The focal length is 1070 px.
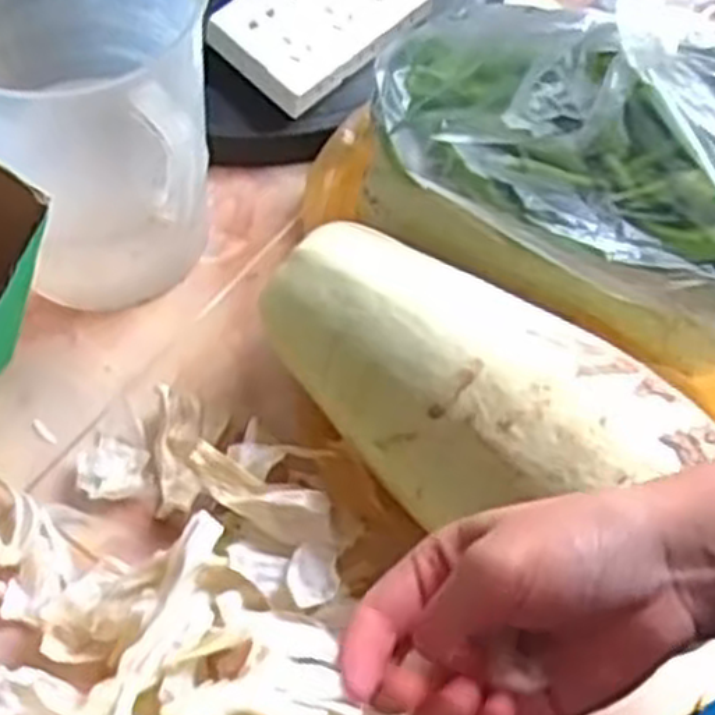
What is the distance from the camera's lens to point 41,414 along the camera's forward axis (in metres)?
0.656

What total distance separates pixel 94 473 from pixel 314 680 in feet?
0.602

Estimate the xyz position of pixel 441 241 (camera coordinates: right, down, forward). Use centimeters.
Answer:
(5.2, -7.2, 65.9)

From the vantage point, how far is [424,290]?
580mm

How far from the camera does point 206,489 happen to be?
0.599 m

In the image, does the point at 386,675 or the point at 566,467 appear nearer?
the point at 386,675

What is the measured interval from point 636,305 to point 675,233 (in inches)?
2.07

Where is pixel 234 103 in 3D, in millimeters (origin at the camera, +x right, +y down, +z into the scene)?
(-86, -178, 743)

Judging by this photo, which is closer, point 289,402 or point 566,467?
point 566,467

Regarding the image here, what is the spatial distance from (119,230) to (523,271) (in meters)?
0.245

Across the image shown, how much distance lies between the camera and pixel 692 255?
1.970 feet

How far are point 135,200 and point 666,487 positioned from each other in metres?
0.370

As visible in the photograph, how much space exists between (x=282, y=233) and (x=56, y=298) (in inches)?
6.14

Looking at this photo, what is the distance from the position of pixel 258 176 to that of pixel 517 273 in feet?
0.673

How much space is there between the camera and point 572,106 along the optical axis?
603 millimetres

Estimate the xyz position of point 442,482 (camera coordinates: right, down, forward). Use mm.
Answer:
(43, 63, 540)

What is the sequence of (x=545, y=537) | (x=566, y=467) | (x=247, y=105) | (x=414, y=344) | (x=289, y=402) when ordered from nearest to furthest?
(x=545, y=537), (x=566, y=467), (x=414, y=344), (x=289, y=402), (x=247, y=105)

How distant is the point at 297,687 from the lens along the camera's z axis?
0.531m

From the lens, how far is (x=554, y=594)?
0.333m

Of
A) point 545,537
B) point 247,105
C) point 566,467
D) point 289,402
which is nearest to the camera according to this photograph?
point 545,537

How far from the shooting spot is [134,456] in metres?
0.632

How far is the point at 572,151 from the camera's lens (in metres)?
0.609
